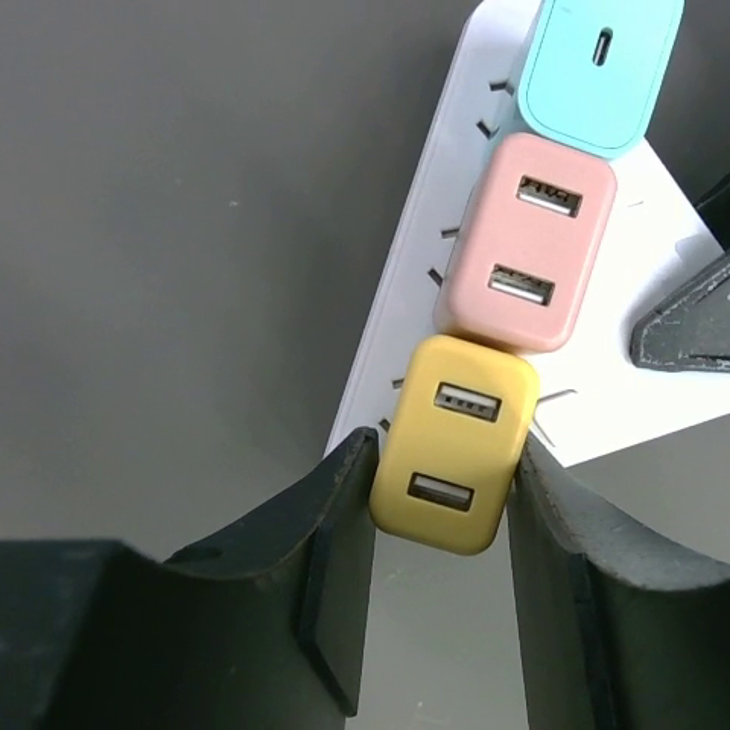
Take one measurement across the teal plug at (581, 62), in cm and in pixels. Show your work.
Physical size: about 2.9 cm
Opposite edges: (526, 48), (660, 83)
Size in the image = sqrt((660 - 526)^2 + (83 - 48)^2) = 138 px
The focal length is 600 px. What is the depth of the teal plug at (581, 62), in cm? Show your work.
Depth = focal length * physical size / size in the image = 600 * 2.9 / 138 = 12.6 cm
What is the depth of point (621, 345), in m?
0.161
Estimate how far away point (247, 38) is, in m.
0.170
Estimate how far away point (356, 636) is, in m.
0.111
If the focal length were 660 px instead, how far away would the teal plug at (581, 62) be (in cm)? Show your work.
Depth = focal length * physical size / size in the image = 660 * 2.9 / 138 = 13.9 cm
